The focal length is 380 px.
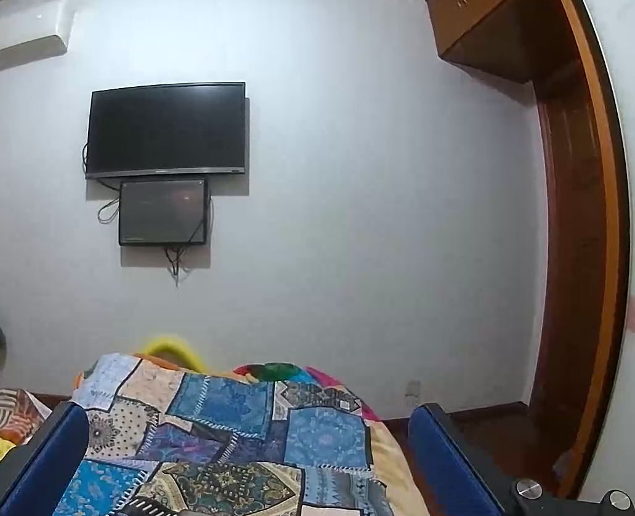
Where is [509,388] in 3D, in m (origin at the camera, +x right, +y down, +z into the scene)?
(1.219, 0.748, 2.042)

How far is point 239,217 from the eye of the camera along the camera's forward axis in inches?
65.39

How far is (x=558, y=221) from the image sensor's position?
184.8 centimetres

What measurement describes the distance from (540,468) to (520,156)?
1.67 meters

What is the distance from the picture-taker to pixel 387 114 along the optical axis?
1798 mm

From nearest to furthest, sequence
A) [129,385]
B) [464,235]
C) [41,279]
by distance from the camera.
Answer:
1. [129,385]
2. [41,279]
3. [464,235]

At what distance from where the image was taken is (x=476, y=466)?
90 mm

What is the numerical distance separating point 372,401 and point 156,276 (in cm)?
122.6

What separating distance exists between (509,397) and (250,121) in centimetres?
213.0

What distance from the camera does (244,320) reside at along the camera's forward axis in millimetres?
1681

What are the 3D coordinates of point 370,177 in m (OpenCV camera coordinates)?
(0.259, -0.383, 1.785)

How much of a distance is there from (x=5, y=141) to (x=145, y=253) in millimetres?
1016

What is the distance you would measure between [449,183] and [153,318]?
63.15 inches

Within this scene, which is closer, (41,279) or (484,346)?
(41,279)

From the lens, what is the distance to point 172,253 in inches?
63.06

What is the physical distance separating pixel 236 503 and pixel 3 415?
0.95 metres

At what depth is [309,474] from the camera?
55.7 cm

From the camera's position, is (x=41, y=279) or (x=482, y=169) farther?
(x=482, y=169)

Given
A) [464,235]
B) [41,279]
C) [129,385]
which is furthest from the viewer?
[464,235]

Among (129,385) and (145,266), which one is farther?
(145,266)

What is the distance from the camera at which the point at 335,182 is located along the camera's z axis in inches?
68.87

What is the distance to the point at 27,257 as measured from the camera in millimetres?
1439

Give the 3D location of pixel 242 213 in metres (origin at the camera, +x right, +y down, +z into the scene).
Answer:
(-0.329, -0.201, 1.663)
